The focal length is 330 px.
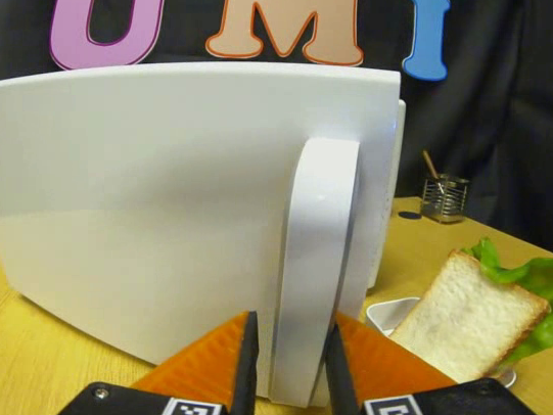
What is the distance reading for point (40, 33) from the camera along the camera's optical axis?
48.2 cm

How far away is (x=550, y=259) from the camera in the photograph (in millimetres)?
156

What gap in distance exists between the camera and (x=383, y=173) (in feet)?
0.362

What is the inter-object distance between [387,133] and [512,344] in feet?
0.593

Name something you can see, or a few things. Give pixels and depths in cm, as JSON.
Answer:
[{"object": "bread slice", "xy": [462, 316], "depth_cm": 19.3}, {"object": "microwave oven door", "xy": [162, 210], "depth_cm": 13.9}, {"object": "lettuce", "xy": [540, 287], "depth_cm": 16.1}]

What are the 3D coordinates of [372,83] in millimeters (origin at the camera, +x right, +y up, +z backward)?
(33, 47, -99)

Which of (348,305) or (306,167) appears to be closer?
(306,167)

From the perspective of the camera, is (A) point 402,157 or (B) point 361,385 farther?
(A) point 402,157

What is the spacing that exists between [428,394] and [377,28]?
0.782 m

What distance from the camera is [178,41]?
0.544 meters

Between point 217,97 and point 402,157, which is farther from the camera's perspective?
point 402,157

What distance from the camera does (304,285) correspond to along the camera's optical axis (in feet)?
0.355

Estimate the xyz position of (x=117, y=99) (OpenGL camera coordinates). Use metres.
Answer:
(-0.070, 0.052, -0.123)

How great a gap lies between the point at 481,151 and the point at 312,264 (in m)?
0.863

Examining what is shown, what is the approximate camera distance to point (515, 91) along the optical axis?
666mm

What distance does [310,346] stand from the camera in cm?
11.9

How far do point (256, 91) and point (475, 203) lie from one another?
0.953 meters

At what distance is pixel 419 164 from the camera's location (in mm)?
773
